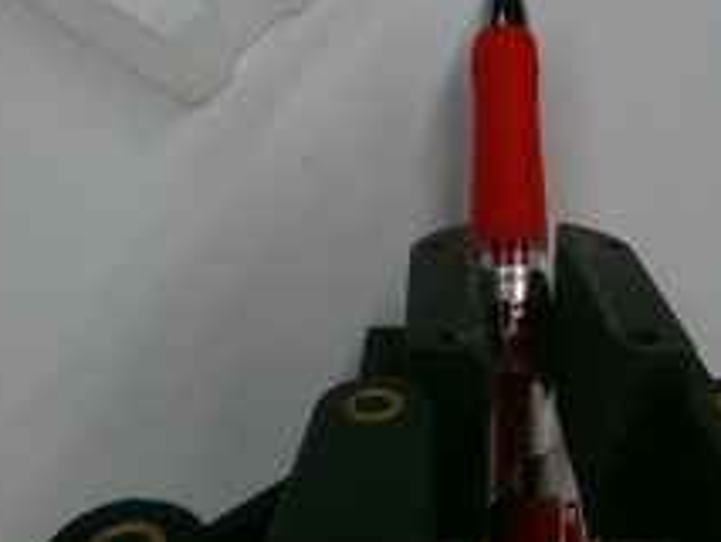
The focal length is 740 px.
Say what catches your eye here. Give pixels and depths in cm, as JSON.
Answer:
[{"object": "pen", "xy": [509, 120], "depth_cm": 9.7}]

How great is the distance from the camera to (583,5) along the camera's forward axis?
0.496ft

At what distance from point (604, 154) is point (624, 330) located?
74 mm

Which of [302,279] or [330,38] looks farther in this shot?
[330,38]

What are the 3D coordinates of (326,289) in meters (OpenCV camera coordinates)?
(-0.006, 0.003, 0.132)

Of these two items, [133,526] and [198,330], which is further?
[198,330]

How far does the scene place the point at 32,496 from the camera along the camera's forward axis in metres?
0.12

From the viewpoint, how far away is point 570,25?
0.490 feet

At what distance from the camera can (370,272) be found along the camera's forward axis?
132 mm

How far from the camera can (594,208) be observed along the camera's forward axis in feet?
0.44

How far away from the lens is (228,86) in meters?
0.15

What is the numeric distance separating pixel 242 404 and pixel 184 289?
2.4 centimetres

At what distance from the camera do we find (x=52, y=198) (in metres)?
0.14

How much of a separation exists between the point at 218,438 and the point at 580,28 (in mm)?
107

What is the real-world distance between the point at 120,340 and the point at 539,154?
7.9 centimetres

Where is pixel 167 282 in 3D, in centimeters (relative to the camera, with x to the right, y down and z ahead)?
(-3.4, 0.2, 13.6)

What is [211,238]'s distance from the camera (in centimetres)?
13.8

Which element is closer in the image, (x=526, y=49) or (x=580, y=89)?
(x=526, y=49)
